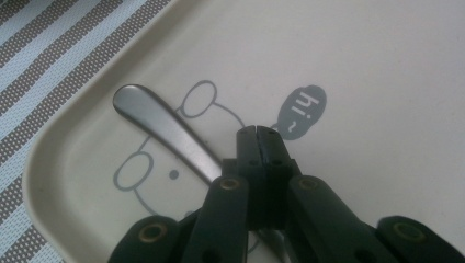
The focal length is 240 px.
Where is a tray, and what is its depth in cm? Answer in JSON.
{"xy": [336, 71], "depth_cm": 12.2}
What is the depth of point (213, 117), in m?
0.118
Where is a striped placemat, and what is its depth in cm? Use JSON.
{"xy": [64, 36], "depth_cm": 13.4}
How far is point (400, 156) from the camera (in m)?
0.112
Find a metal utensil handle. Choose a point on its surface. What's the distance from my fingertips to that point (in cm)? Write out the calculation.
Where the fingertips would meet: at (252, 147), depth ≈ 11.4 cm
Metal utensil handle: at (137, 103), depth ≈ 11.7 cm
Forward = object depth - fingertip depth = 11.7 - 11.4 = 0.3 cm
Right of the fingertips ≈ -5.6 cm
Down from the fingertips ≈ -2.1 cm
Total distance = sqrt(forward^2 + right^2 + down^2) = sqrt(0.3^2 + (-5.6)^2 + (-2.1)^2) = 6.0 cm
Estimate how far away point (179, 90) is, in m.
0.122
